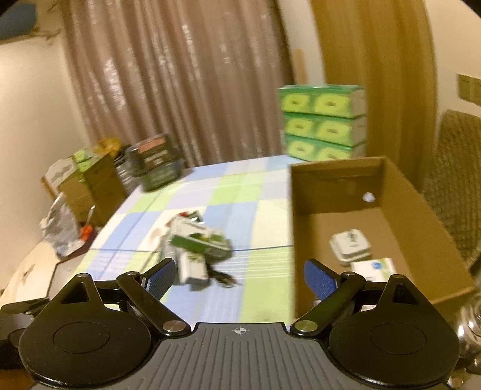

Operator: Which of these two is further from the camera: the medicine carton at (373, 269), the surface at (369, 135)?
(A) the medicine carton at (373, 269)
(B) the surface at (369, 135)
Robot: (B) the surface at (369, 135)
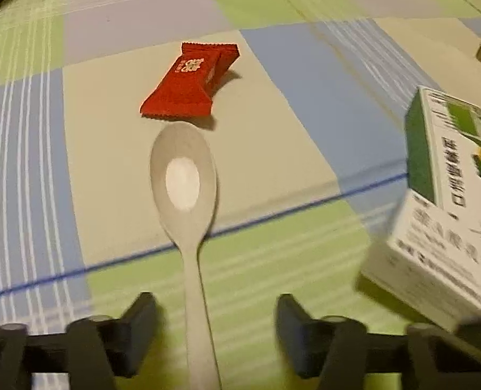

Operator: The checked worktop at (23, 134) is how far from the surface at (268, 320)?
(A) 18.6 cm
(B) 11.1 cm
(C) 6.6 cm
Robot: (A) 18.6 cm
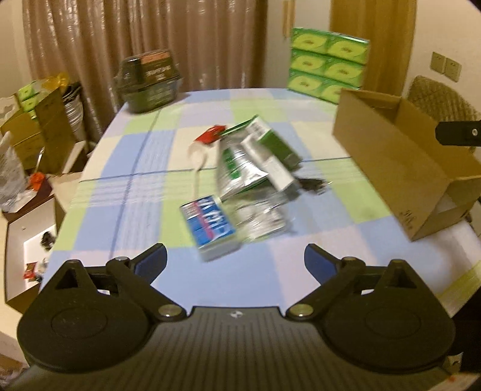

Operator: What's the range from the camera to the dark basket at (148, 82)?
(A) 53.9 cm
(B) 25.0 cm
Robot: (A) 53.9 cm
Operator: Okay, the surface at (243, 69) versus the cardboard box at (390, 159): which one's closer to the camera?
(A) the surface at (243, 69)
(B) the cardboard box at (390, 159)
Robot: (B) the cardboard box at (390, 159)
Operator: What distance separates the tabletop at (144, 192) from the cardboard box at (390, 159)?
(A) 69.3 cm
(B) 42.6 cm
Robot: (B) 42.6 cm
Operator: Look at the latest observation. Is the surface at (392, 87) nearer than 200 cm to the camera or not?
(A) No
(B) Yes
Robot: (B) Yes
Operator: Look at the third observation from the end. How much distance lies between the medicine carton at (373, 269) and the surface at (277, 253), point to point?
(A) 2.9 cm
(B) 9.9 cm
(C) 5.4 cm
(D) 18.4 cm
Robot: (D) 18.4 cm
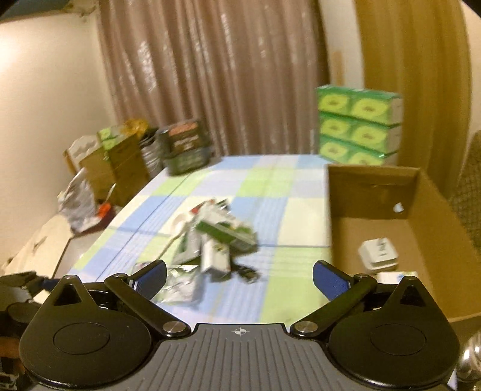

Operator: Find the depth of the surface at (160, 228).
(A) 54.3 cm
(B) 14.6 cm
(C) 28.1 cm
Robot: (A) 54.3 cm
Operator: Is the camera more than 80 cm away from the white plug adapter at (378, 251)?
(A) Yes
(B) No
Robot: (B) No
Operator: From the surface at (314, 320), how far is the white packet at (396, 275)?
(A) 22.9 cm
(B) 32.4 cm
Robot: (B) 32.4 cm
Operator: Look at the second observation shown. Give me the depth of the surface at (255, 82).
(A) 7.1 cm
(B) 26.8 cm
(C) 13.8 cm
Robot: (B) 26.8 cm
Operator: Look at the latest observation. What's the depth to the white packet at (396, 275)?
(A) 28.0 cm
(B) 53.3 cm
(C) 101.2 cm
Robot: (A) 28.0 cm
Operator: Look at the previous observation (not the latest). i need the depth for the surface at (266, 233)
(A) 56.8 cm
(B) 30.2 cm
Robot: (B) 30.2 cm
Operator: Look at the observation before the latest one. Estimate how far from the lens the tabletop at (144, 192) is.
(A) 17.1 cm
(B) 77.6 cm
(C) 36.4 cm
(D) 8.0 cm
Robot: (C) 36.4 cm
